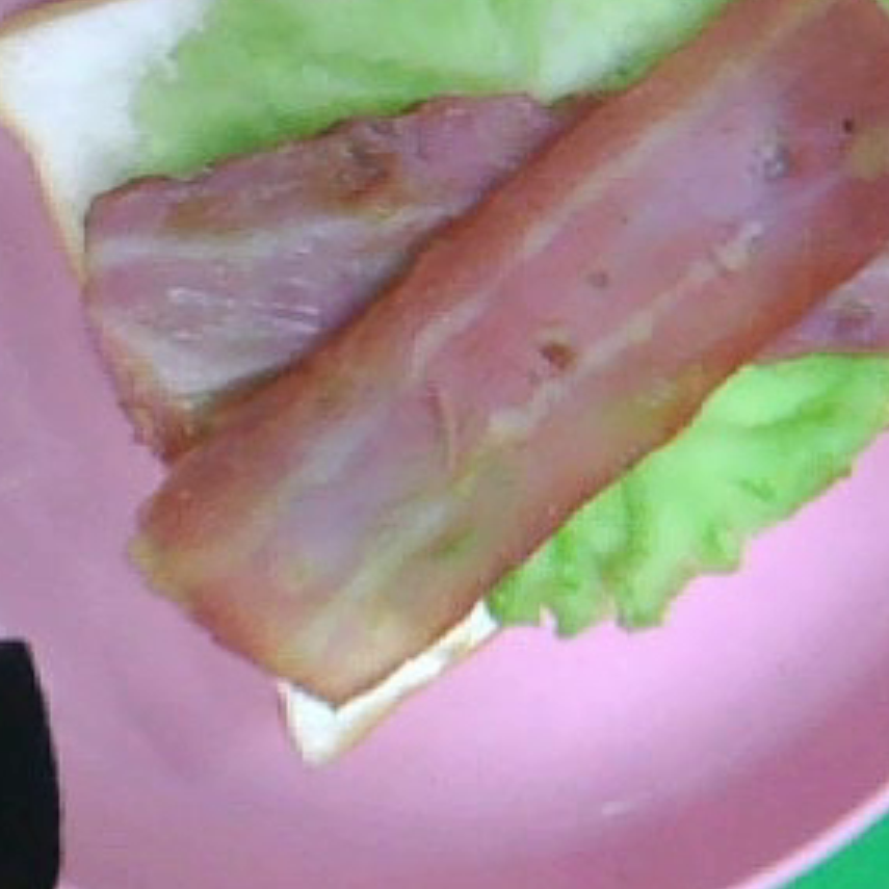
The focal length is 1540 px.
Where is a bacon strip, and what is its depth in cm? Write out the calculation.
Position in the image: (360, 497)
Opposite edges: (456, 221), (644, 450)
Size in the image = sqrt((644 - 456)**2 + (450 - 221)**2) = 296 px
True size ~ 4.2 cm
Depth = focal length * true size / size in the image = 1540 * 4.2 / 296 = 21.9 cm
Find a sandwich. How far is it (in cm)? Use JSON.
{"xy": [534, 207], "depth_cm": 20.7}
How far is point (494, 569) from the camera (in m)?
0.214
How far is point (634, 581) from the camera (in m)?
0.226
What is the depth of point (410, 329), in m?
0.203
